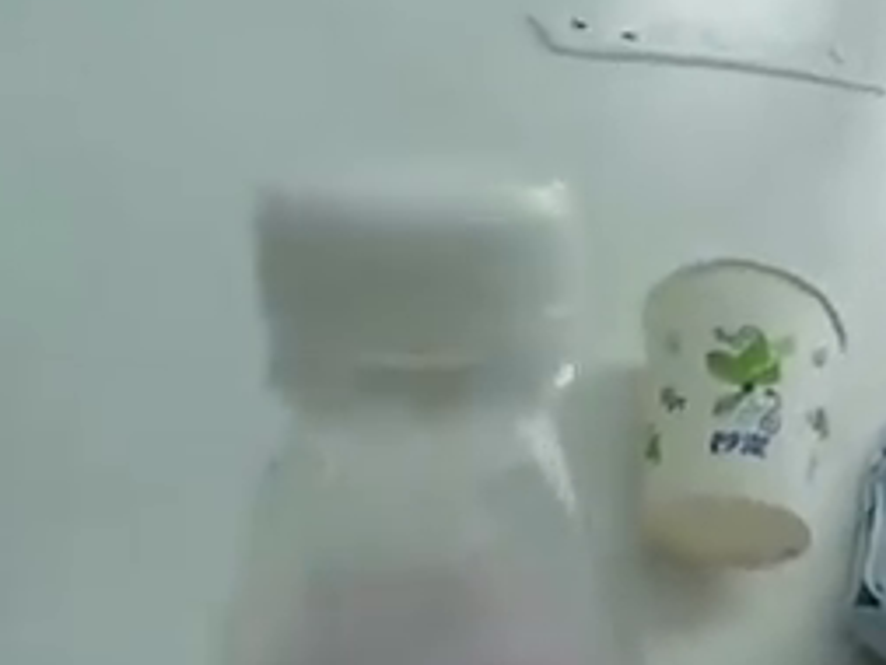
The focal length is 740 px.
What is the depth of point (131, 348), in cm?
25.4
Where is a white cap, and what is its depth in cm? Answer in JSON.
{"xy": [414, 274], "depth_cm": 6.1}
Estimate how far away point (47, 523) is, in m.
0.212
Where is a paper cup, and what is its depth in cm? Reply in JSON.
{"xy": [740, 337], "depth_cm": 21.0}
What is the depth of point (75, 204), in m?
0.295
